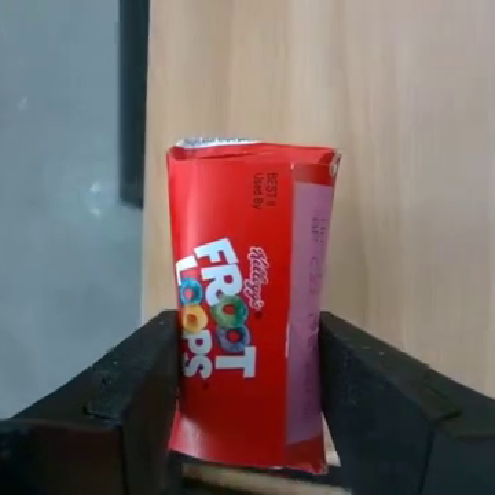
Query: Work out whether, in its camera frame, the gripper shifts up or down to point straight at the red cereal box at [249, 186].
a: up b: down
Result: a: up
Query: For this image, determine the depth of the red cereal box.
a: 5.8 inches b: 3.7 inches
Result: b: 3.7 inches
